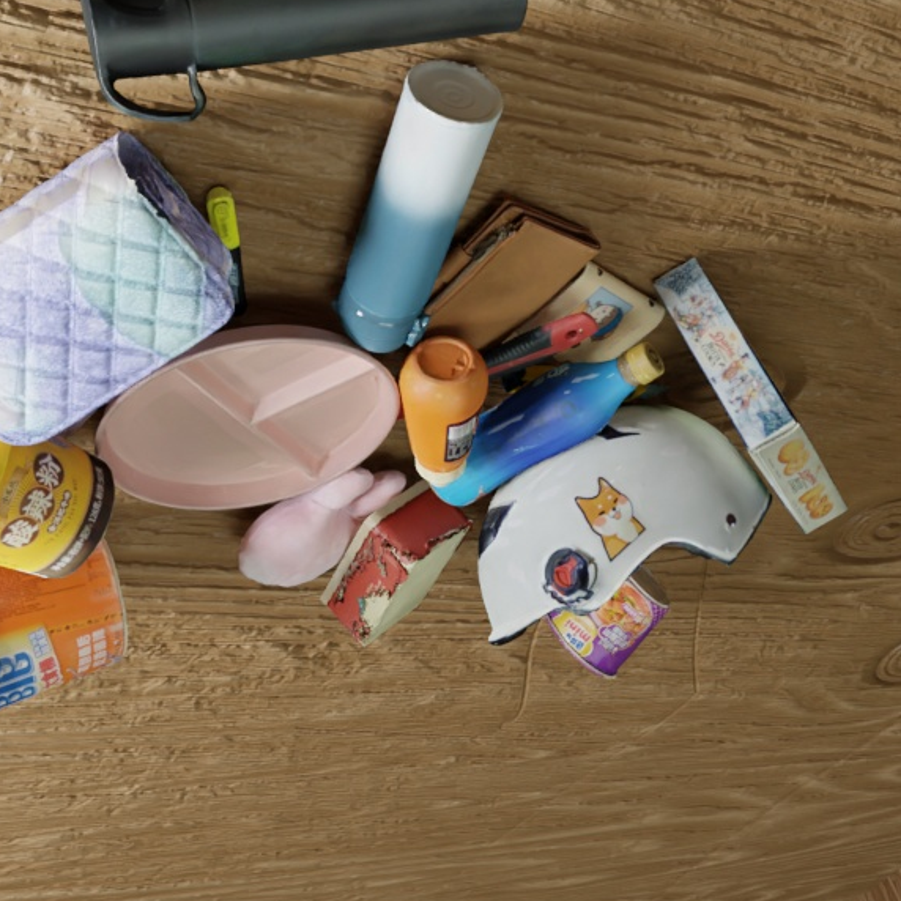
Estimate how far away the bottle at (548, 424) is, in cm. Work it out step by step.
Edge pixels: (432, 490), (662, 362)
Actual span ≈ 21.6 cm
Span in the image = √((662 − 432)² + (490 − 362)²) = 263 px
Focal length ≈ 1450 px
Depth = focal length × actual span ÷ span in the image = 1450 × 21.6 ÷ 263 = 119.1 cm
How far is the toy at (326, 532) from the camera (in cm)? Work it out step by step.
Edge pixels: (238, 557), (406, 483)
Actual span ≈ 15.7 cm
Span in the image = √((406 − 238)² + (557 − 483)²) = 184 px
Depth = focal length × actual span ÷ span in the image = 1450 × 15.7 ÷ 184 = 123.7 cm
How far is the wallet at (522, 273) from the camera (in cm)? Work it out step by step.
Edge pixels: (423, 334), (551, 211)
Actual span ≈ 13.3 cm
Span in the image = √((551 − 423)² + (334 − 211)²) = 178 px
Depth = focal length × actual span ÷ span in the image = 1450 × 13.3 ÷ 178 = 108.3 cm
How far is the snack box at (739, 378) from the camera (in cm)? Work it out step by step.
Edge pixels: (671, 268), (824, 524)
Actual span ≈ 24.4 cm
Span in the image = √((824 − 671)² + (524 − 268)²) = 298 px
Depth = focal length × actual span ÷ span in the image = 1450 × 24.4 ÷ 298 = 118.7 cm
